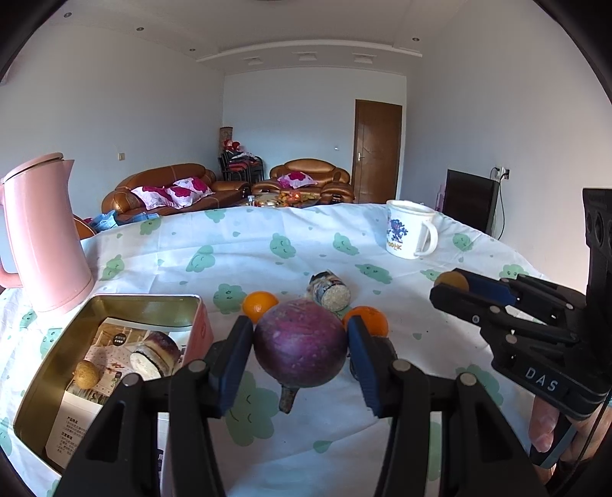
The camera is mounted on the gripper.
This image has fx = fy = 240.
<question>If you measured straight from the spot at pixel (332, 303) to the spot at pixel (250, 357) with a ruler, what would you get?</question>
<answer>11.3 cm</answer>
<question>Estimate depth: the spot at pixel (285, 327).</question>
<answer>10.3 cm</answer>
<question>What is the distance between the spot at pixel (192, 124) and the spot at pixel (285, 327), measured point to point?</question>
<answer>414.5 cm</answer>
